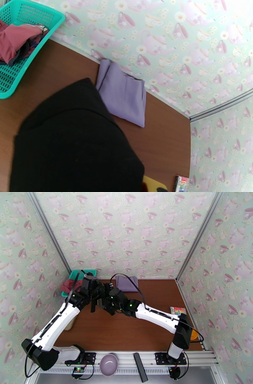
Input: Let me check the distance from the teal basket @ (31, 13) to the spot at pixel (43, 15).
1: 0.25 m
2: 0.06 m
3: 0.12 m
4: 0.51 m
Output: 2
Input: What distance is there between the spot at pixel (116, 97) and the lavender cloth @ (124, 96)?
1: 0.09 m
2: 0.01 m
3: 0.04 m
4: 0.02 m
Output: 3
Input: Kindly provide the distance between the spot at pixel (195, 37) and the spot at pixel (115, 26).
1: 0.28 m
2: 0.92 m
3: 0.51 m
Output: 1
